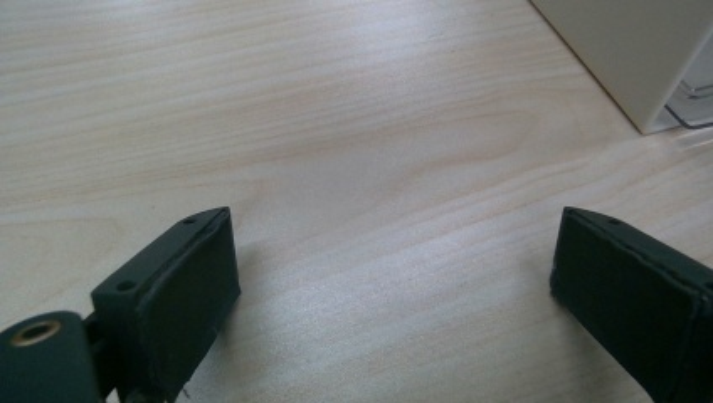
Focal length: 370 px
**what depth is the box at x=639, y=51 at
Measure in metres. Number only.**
0.155

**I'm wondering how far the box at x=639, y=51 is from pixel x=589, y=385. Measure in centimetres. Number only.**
13.8

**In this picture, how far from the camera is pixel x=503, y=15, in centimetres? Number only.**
21.4

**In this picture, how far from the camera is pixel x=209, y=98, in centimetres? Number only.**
18.5

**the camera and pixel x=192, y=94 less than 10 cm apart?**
No.

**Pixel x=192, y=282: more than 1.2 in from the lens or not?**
Yes.

